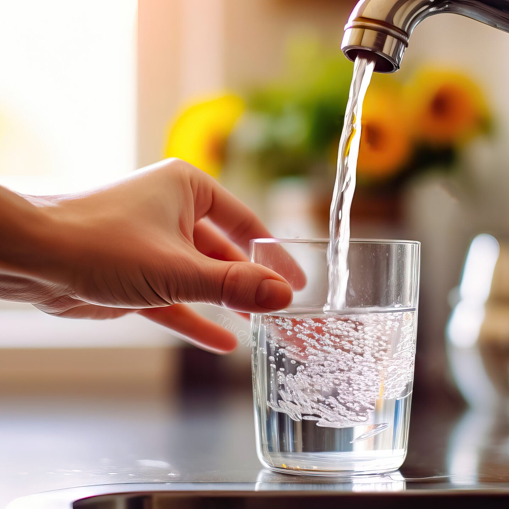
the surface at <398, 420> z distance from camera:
42.4 cm
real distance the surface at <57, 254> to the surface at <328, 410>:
13.3 cm
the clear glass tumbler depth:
40.8 cm
